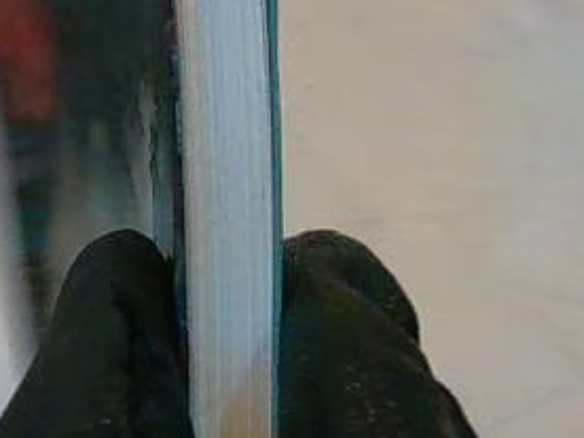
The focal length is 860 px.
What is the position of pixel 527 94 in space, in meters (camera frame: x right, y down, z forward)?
(0.117, -0.063, 0.464)

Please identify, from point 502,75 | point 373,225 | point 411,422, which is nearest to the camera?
point 411,422

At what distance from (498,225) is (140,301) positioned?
0.33 metres

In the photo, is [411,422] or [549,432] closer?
[411,422]

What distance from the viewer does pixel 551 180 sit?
41.4 centimetres

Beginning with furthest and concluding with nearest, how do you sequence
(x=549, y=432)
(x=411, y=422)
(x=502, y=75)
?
(x=502, y=75) → (x=549, y=432) → (x=411, y=422)

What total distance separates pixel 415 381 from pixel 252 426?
0.046ft

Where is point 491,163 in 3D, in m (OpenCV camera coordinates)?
(0.091, -0.026, 0.426)

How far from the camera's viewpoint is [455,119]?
0.45 m

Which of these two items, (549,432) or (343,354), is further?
(549,432)

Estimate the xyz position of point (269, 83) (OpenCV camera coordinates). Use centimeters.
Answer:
(-0.2, -1.1, 7.4)

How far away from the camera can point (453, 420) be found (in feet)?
0.23

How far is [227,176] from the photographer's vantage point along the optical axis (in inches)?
2.89

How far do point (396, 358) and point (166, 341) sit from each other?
0.064 feet

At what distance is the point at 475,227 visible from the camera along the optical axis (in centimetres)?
39.6

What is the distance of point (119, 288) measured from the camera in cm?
7.9

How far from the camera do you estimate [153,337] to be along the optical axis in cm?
7.4

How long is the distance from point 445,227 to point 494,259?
0.087ft

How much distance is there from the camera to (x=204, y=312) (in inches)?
2.89

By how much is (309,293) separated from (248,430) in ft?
0.04

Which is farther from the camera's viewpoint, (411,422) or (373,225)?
(373,225)

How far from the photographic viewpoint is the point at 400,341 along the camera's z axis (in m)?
0.07
